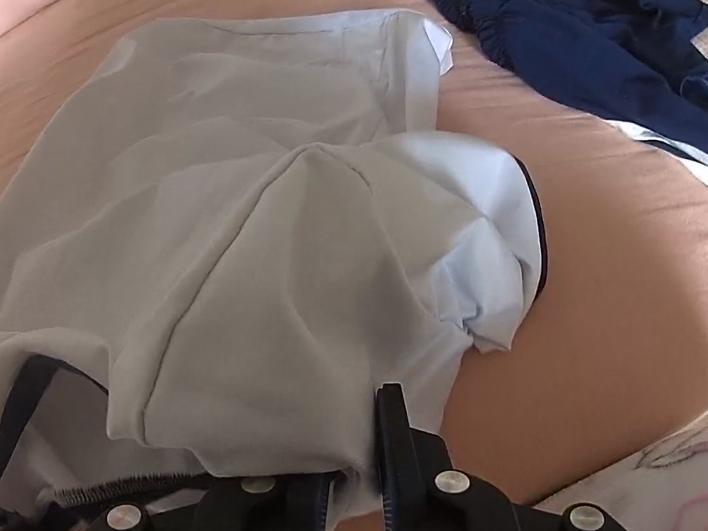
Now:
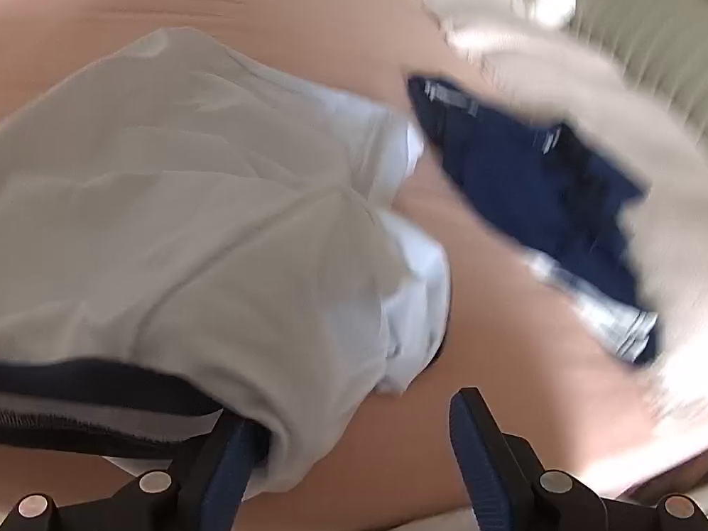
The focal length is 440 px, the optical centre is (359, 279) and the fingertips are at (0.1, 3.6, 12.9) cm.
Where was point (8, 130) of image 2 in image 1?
[0, 213]
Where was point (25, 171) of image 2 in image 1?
[29, 245]
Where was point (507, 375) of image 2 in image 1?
[632, 276]
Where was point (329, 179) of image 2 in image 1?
[351, 115]
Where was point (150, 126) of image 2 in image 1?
[148, 136]
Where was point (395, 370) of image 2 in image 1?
[485, 329]
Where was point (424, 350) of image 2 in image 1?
[518, 289]
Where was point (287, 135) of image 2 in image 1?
[294, 84]
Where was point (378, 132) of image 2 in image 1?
[395, 40]
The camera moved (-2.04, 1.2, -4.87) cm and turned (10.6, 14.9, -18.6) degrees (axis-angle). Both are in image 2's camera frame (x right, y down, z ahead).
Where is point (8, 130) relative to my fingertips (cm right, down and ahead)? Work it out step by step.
Same point in image 1: (0, 213)
Lens distortion: significant, but it mostly cancels in the depth
Without the rotation = (0, 213) rotated by (-10.6, -14.9, 18.6) degrees = (-181, 127)
Parallax in x = -181 - 8 = -189 px
Pixels from centre = -181 - 359 = -540 px
Depth = (focal length · move right - pixels from centre · move ahead) / parallax = (440 · (-2.04) - (-540) · (-4.87)) / (-189) = (-897.6 - 2629.8) / (-189) = -3527.4 / (-189) = 18.7 cm
Right of the camera ≈ -20.8 cm
Down from the camera ≈ -8.9 cm
From the fingertips = (right, down, depth) - fingertips = (-20.8, -8.9, 18.7) - (0.1, 3.6, 12.9) = (-20.9, -12.5, 5.8) cm
Is that point where the fingertips would close? no
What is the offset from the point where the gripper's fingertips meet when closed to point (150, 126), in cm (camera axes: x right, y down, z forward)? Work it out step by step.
Same point in image 1: (148, 136)
Lens distortion: too large to triangulate
Estimated depth ≈ 27.9 cm
Right of the camera ≈ -15.2 cm
Down from the camera ≈ -11.1 cm
From the fingertips = (right, down, depth) - fingertips = (-15.2, -11.1, 27.9) - (0.1, 3.6, 12.9) = (-15.3, -14.7, 15.0) cm
Is that point where the fingertips would close? no
